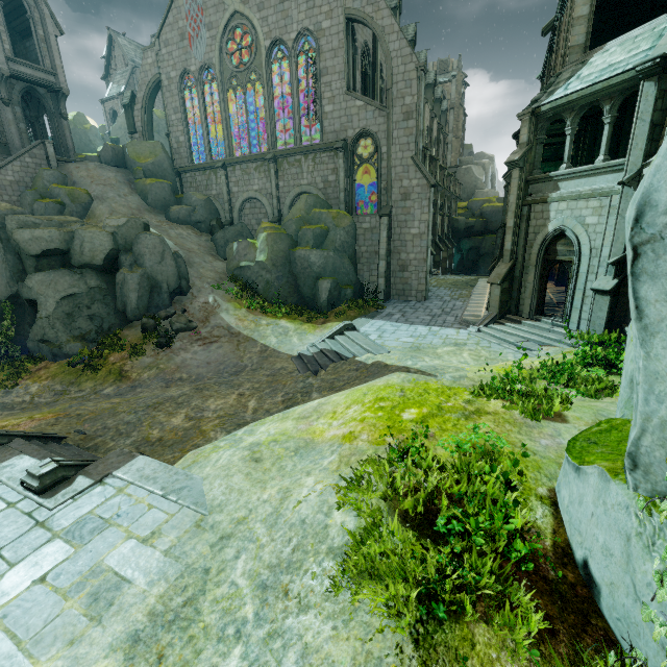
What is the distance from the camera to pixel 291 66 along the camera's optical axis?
901 inches

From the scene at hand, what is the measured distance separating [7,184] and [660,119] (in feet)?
114

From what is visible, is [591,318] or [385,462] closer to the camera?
[385,462]

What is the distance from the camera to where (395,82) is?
20484 millimetres

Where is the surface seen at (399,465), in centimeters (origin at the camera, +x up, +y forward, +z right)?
(-211, 535, 106)

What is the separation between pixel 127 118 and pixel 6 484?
113 feet

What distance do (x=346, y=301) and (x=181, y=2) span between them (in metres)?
26.4

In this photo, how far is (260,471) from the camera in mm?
6785

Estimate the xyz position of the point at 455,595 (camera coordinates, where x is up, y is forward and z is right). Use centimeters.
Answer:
(-269, 342, 126)

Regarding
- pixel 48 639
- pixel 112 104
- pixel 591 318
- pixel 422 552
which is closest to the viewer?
pixel 422 552

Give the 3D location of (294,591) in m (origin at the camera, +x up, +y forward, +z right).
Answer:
(-3.30, 4.27, -0.50)

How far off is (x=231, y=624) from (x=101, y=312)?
19.0 meters

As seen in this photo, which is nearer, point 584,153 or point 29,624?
point 29,624

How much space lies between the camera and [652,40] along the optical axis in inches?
411

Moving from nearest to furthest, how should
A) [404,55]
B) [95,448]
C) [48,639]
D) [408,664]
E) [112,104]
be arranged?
[408,664], [48,639], [95,448], [404,55], [112,104]

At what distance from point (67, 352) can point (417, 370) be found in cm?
1722

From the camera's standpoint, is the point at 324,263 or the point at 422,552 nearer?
the point at 422,552

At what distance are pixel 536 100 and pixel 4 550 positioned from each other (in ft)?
68.3

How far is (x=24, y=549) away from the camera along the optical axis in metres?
5.51

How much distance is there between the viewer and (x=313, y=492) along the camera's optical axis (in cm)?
550

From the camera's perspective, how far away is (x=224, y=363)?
1666 centimetres

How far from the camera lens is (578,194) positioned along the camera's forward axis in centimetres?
1249

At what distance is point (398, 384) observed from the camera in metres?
9.01
